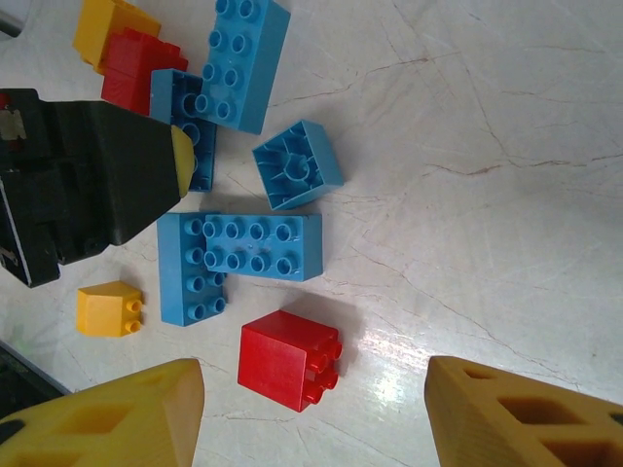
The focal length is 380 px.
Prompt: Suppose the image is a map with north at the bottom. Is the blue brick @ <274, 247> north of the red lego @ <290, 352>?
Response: no

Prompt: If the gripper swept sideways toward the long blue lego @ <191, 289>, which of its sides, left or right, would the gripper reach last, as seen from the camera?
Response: left

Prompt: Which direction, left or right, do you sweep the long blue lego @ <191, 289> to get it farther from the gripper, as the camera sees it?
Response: left

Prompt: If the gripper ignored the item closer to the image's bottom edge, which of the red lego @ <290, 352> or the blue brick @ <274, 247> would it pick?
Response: the blue brick

